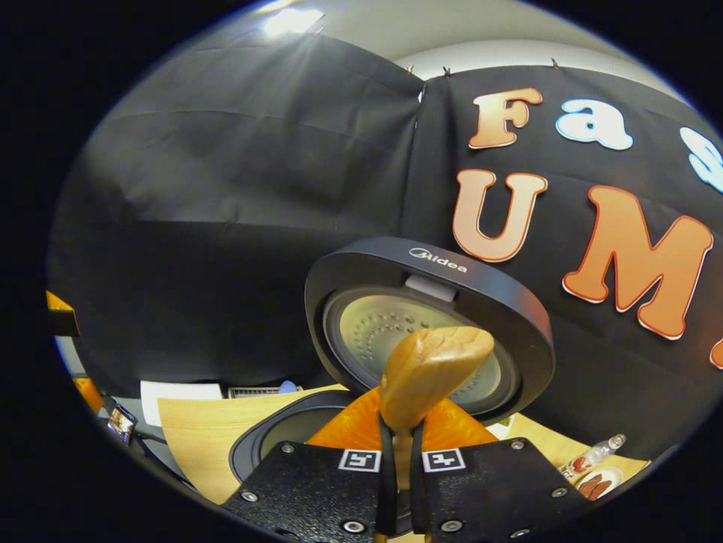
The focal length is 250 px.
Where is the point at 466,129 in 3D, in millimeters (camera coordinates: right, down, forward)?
(329, -550, 627)

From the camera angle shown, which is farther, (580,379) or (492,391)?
(580,379)

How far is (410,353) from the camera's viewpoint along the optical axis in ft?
0.265

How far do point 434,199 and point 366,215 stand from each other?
29.1cm

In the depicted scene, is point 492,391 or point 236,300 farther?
point 236,300

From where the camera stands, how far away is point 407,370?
0.077 m

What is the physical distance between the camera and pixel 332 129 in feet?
2.541

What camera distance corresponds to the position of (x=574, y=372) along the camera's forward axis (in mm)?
361

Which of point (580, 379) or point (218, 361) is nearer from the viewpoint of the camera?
point (580, 379)

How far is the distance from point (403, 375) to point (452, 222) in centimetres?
70.4

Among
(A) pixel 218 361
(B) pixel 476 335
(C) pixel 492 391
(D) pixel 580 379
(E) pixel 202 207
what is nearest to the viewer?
(B) pixel 476 335

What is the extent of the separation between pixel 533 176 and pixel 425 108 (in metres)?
0.574

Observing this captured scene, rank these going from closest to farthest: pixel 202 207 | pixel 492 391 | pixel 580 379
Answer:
pixel 492 391 < pixel 580 379 < pixel 202 207

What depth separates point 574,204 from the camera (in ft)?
1.270

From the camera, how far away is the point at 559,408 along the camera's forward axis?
1.201 feet

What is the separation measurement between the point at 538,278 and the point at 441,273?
1.766 feet

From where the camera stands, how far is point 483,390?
0.476 ft

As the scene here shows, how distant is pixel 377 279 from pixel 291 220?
806mm

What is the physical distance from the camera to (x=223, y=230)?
0.738m

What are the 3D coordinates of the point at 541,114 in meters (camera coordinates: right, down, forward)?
(0.488, -0.531, 0.403)

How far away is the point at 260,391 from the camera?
967 mm

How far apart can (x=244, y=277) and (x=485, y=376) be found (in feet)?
2.866

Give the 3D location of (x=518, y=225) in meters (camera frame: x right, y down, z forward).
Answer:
(0.401, -0.139, 0.521)
